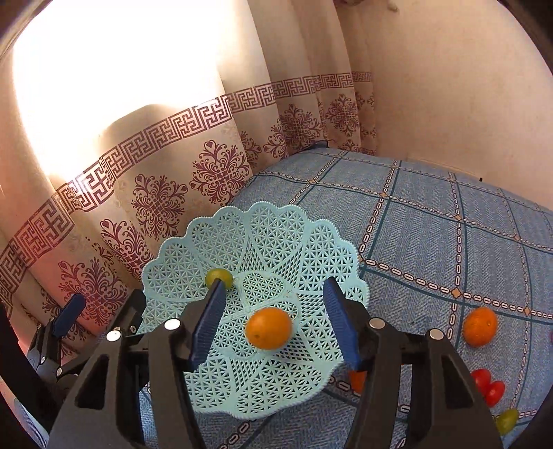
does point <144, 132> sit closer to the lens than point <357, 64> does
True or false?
True
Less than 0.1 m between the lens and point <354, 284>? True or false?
False
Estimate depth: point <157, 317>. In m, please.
The camera is separated from point <157, 317> by 0.184 m.
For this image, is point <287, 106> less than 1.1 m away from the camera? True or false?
True
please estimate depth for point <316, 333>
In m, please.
Seen from the camera, point <316, 333> lies at a depth of 0.162 m.
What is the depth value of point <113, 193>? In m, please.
The picture puts point <113, 193> at a depth of 0.216 m.
